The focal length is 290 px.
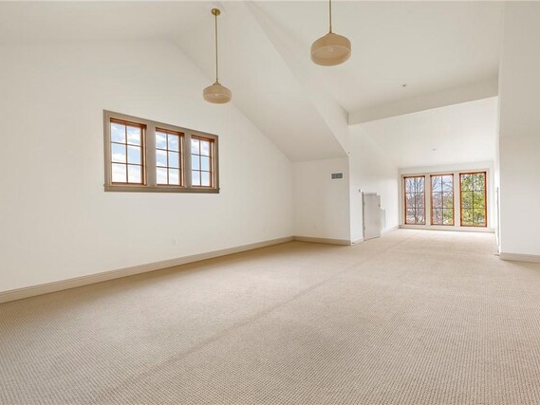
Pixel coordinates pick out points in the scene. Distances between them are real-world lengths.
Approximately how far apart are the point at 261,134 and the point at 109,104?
12.0 feet

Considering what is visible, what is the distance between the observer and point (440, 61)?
4883mm

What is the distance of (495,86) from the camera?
5280mm

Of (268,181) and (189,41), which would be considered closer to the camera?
(189,41)

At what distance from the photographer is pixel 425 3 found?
377 cm

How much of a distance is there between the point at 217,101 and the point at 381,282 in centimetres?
355

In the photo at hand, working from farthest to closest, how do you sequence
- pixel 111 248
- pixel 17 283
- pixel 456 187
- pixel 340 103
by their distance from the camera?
1. pixel 456 187
2. pixel 340 103
3. pixel 111 248
4. pixel 17 283

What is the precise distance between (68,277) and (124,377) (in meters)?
2.83

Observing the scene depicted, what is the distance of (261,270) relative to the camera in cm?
492

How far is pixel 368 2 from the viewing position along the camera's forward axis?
390cm

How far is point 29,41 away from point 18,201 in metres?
2.08

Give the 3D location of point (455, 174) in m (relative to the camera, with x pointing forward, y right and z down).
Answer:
(10.49, 6.85, -1.02)

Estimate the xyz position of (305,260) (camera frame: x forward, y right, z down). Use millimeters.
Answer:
(5699, 702, 1148)

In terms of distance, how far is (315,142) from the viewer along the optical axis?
714 centimetres

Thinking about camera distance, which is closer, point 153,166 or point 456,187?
point 153,166

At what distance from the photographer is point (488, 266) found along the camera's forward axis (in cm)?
491

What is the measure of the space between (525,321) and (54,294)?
547cm

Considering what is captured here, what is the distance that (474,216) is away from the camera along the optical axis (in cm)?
1016

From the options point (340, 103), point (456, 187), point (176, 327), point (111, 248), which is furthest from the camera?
point (456, 187)

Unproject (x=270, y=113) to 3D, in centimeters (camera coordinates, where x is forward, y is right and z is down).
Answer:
(662, 1, -205)

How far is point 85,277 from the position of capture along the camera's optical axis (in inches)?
170

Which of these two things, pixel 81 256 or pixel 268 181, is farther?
pixel 268 181

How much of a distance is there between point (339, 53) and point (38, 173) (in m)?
4.08
